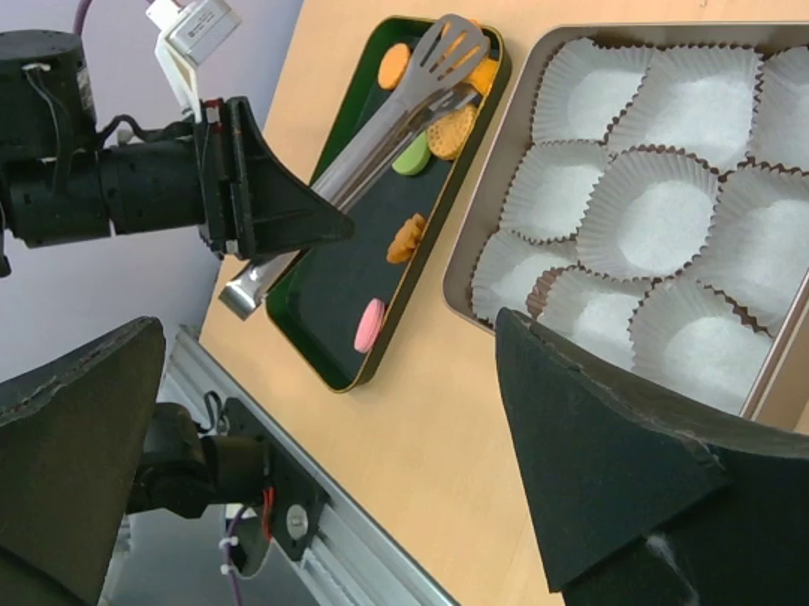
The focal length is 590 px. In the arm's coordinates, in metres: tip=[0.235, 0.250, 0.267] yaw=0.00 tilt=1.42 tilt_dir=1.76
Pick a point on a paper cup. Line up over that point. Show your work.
Paper cup: at (589, 83)
Spot straight below the gripper: (726, 423)
Error right in the image ≈ -0.011 m
Error up in the image ≈ 0.200 m
Image right, in the arm's axes = (cos(yaw), sin(yaw)) = (cos(0.00), sin(0.00)) = (1.000, 0.000)
Image up, in the arm's axes = (-sin(yaw), cos(yaw)) = (0.000, 1.000)
Move = error right * image right + error up * image up = -0.011 * (1.000, 0.000) + 0.200 * (0.000, 1.000) = (-0.011, 0.200) m
New position = tip + move = (0.235, 0.250) + (-0.011, 0.200) = (0.224, 0.450) m
Length of the move = sqrt((-0.011)^2 + 0.200^2) = 0.200 m
Already lined up (within 0.02 m)? 0.200 >= 0.02, so no
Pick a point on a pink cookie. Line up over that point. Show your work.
Pink cookie: at (370, 322)
Spot straight below the gripper: (726, 423)
Error right in the image ≈ -0.227 m
Error up in the image ≈ 0.108 m
Image right, in the arm's axes = (cos(yaw), sin(yaw)) = (cos(0.00), sin(0.00)) = (1.000, 0.000)
Image up, in the arm's axes = (-sin(yaw), cos(yaw)) = (0.000, 1.000)
Move = error right * image right + error up * image up = -0.227 * (1.000, 0.000) + 0.108 * (0.000, 1.000) = (-0.227, 0.108) m
New position = tip + move = (0.235, 0.250) + (-0.227, 0.108) = (0.008, 0.358) m
Length of the move = sqrt((-0.227)^2 + 0.108^2) = 0.251 m
Already lined up (within 0.02 m)? 0.251 >= 0.02, so no
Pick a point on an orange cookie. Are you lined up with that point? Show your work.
Orange cookie: at (450, 133)
Spot straight below the gripper: (726, 423)
Error right in the image ≈ -0.127 m
Error up in the image ≈ 0.234 m
Image right, in the arm's axes = (cos(yaw), sin(yaw)) = (cos(0.00), sin(0.00)) = (1.000, 0.000)
Image up, in the arm's axes = (-sin(yaw), cos(yaw)) = (0.000, 1.000)
Move = error right * image right + error up * image up = -0.127 * (1.000, 0.000) + 0.234 * (0.000, 1.000) = (-0.127, 0.234) m
New position = tip + move = (0.235, 0.250) + (-0.127, 0.234) = (0.108, 0.484) m
Length of the move = sqrt((-0.127)^2 + 0.234^2) = 0.266 m
Lined up (within 0.02 m)? 0.266 >= 0.02, so no
